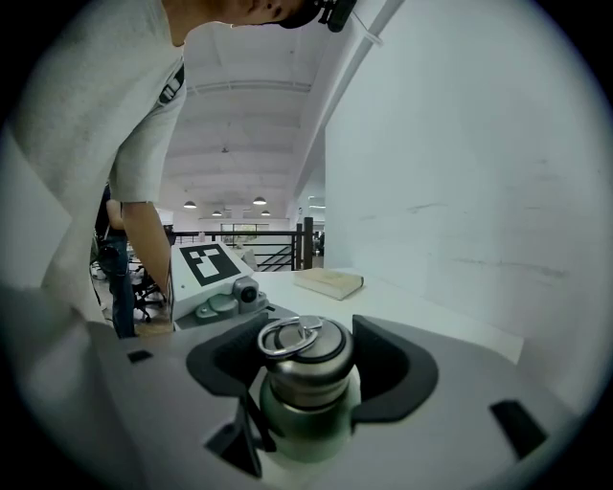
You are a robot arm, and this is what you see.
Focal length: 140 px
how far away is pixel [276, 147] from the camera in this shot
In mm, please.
Its depth is about 3736 millimeters.
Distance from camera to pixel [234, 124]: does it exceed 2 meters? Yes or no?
Yes.
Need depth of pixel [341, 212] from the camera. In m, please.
Roughly 1.04 meters from the viewpoint.
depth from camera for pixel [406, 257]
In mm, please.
I'd estimate 470 millimeters.
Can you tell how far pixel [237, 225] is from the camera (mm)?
I'd estimate 5281 millimeters.
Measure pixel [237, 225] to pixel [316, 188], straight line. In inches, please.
My estimate is 131 inches.
